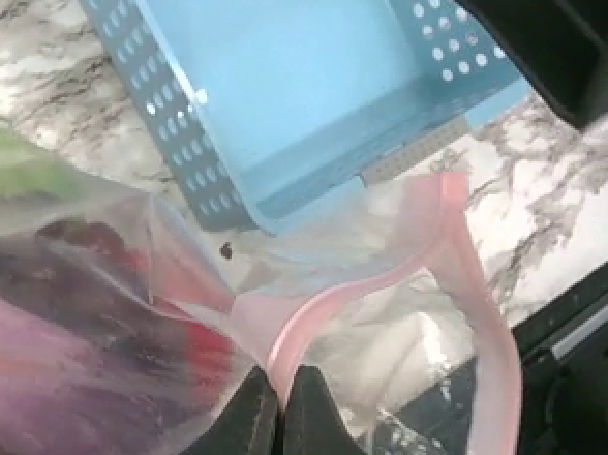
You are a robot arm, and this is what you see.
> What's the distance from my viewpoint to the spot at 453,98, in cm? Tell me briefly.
The camera is separated from the spot at 453,98 by 52.5 centimetres.
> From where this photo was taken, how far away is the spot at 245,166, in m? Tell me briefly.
The depth of the spot at 245,166 is 0.477 metres.
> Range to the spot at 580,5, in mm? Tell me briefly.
The camera sees the spot at 580,5 at a depth of 212 millimetres.
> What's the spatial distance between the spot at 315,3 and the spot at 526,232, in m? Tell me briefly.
As the crow flies, the spot at 315,3 to the spot at 526,232 is 0.220 metres.
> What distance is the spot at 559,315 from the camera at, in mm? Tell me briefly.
From the viewpoint of this photo, the spot at 559,315 is 588 millimetres away.
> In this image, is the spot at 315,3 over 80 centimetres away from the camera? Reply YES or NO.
NO
